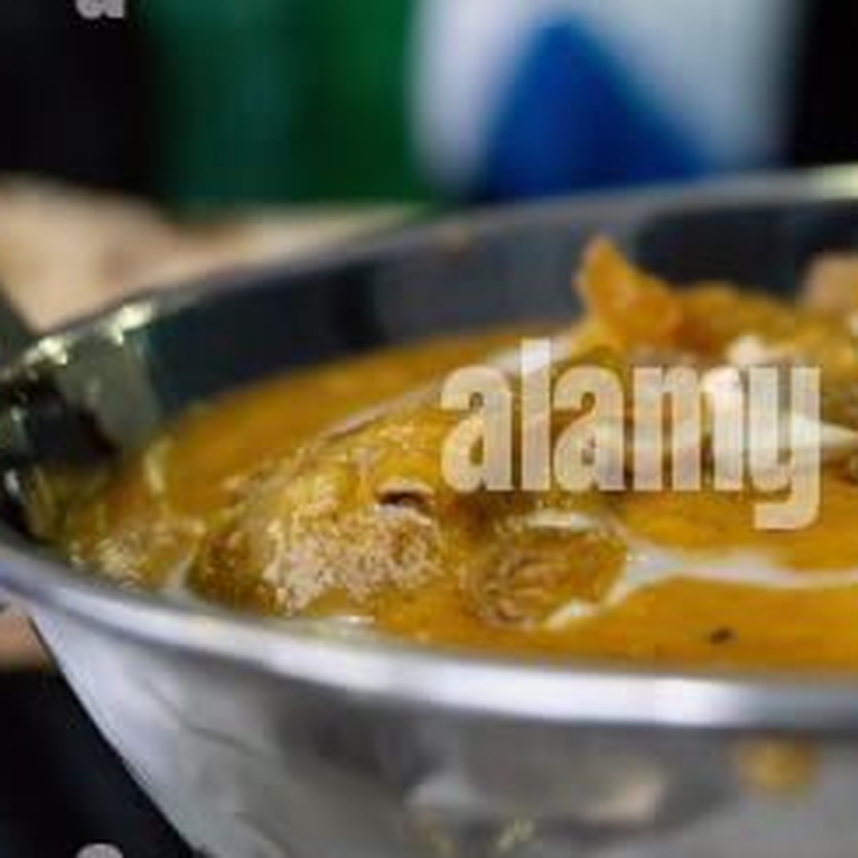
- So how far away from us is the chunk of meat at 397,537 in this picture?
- ~25.5 cm
